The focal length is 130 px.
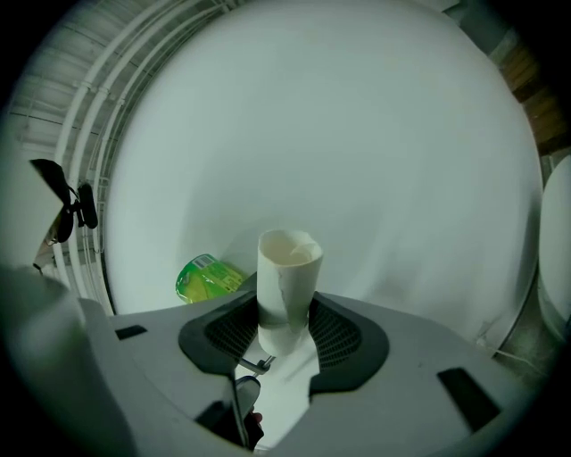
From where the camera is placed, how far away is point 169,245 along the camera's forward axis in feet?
0.950

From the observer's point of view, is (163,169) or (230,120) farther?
(163,169)

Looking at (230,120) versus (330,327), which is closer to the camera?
(330,327)

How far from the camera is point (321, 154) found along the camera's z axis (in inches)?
7.58

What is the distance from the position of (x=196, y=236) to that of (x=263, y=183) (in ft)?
0.608

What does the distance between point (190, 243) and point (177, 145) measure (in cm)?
25.8

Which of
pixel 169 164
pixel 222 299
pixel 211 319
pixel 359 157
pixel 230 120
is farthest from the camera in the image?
pixel 169 164

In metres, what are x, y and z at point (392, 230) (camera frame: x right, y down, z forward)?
(0.167, 0.008, 0.175)

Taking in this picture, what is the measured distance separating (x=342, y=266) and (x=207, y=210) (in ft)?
0.879

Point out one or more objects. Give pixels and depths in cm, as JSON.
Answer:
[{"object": "empty cardboard tube", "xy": [285, 285], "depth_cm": 7.6}]

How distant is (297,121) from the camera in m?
0.196

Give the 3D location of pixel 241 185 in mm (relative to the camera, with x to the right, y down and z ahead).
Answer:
(-75, -71, 228)

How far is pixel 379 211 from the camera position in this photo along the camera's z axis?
0.585 feet

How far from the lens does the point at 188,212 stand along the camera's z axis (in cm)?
26.3

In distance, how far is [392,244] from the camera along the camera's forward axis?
175 millimetres

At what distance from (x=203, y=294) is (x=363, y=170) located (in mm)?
300

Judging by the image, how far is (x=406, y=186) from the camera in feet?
0.538

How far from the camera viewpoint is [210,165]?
24.3 cm
